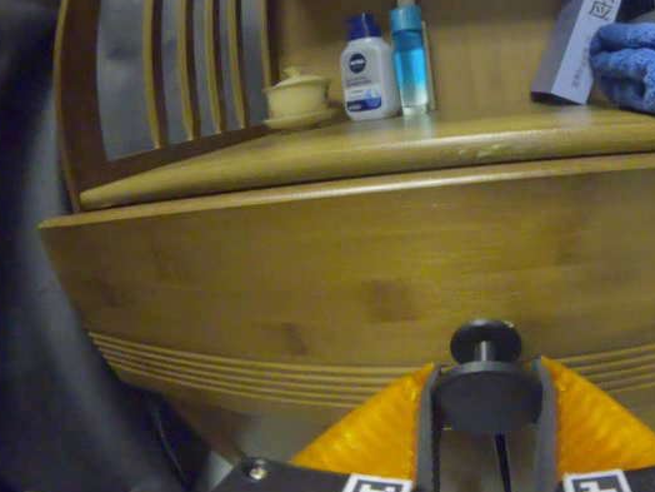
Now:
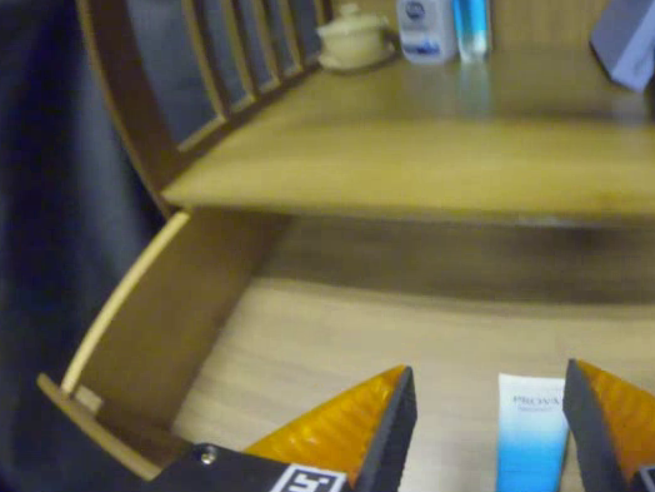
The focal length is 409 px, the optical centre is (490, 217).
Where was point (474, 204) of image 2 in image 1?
[407, 146]
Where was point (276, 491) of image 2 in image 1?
on the gripper
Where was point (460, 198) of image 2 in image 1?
[392, 146]
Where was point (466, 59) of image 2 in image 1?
[408, 112]
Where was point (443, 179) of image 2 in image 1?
[374, 142]
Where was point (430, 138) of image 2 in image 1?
[366, 135]
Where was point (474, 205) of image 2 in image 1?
[407, 146]
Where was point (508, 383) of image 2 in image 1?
hidden
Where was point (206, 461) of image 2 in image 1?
on the gripper
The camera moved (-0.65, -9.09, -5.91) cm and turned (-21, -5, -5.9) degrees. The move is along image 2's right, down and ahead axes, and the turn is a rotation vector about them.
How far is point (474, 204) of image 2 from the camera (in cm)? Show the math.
Same point in image 1: (407, 146)
Lens distortion: too large to triangulate
Depth ≈ 21.0 cm
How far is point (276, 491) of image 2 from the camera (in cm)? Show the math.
Same point in image 1: it moves with the camera, so can't triangulate
Depth ≈ 5.5 cm
